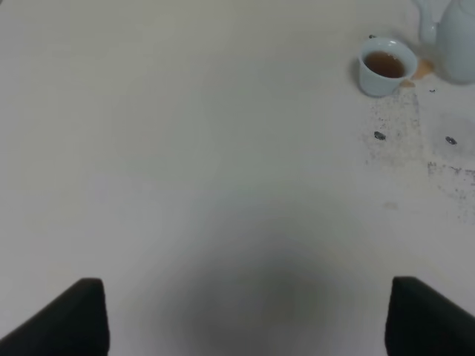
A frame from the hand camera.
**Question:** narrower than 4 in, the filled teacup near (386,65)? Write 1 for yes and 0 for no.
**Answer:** 1

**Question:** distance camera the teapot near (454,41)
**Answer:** 18.3 in.

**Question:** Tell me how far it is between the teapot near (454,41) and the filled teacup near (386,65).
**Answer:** 2.8 in.

